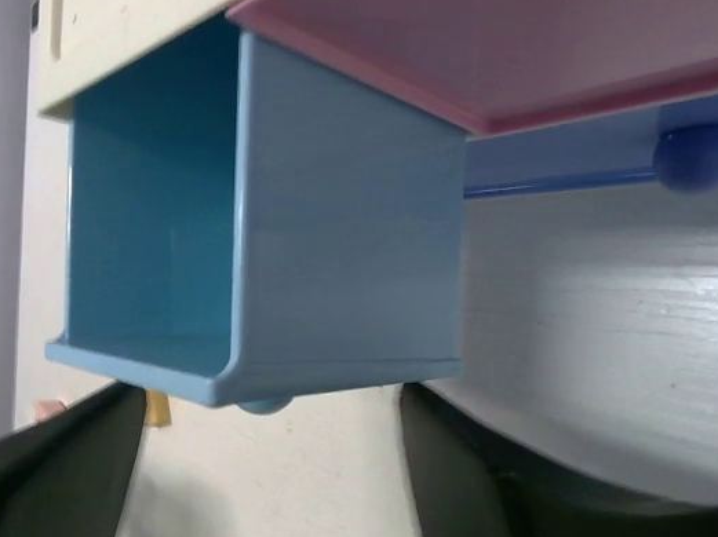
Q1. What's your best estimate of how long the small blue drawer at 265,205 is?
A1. It comes to about 9.7 cm.

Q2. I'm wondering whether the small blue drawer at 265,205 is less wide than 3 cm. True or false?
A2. false

